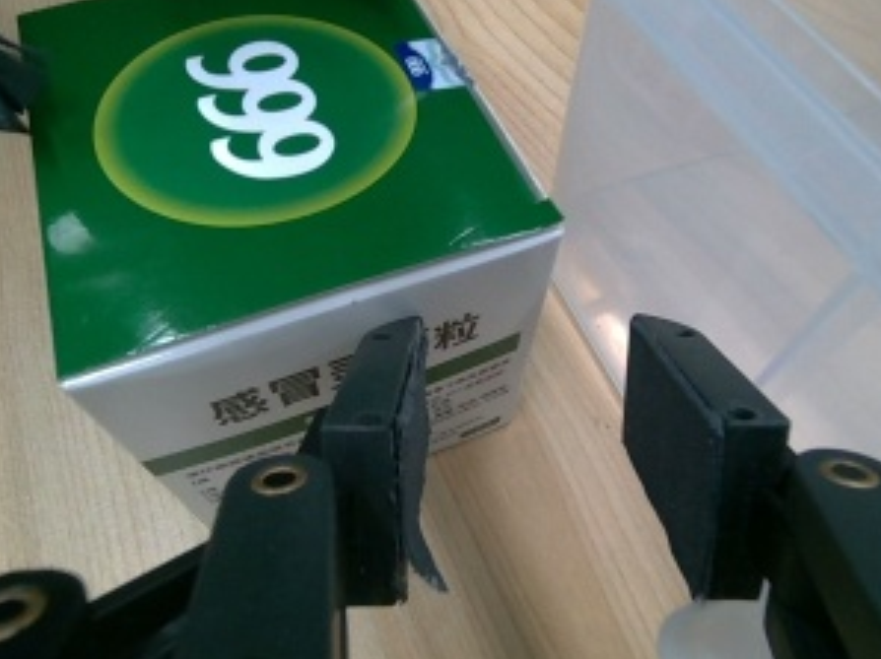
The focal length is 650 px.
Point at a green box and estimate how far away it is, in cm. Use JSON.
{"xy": [279, 234], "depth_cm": 9.7}
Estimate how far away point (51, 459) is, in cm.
15.4
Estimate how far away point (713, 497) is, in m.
0.072
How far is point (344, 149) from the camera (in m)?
0.108
